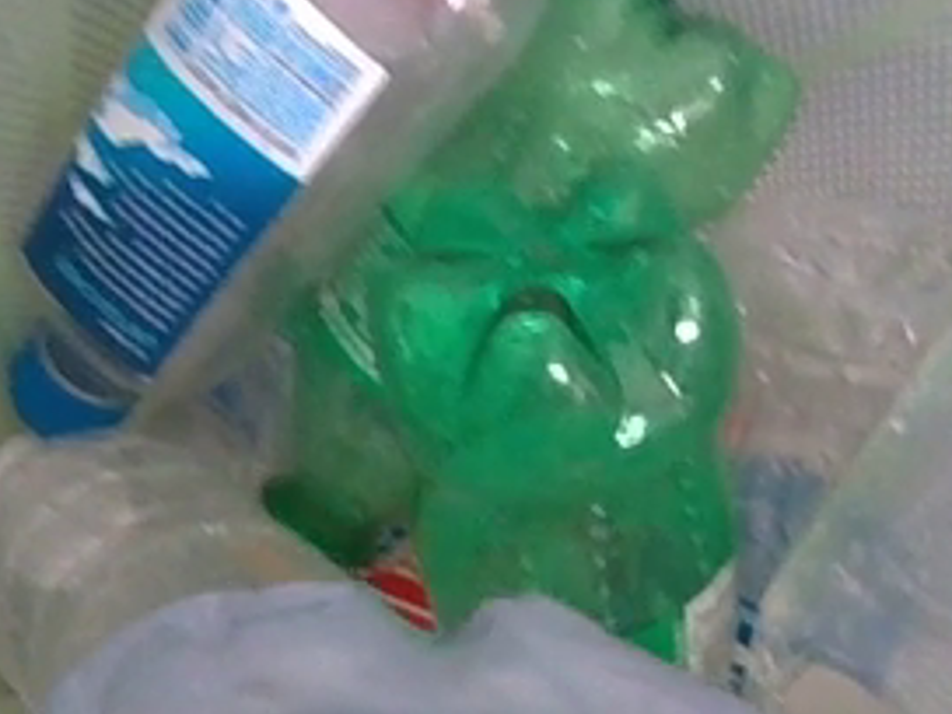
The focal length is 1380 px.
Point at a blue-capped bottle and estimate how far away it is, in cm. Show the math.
Position in the image: (243, 54)
Endpoints: (135, 45), (358, 237)
Size in pixels = sqrt((358 - 135)^2 + (237 - 45)^2) = 294 px
True size ≈ 5.3 cm
Depth = focal length * true size / size in pixels = 1380 * 5.3 / 294 = 24.9 cm
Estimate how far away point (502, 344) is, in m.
0.217
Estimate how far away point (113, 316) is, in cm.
27.9
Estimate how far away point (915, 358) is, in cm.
26.1
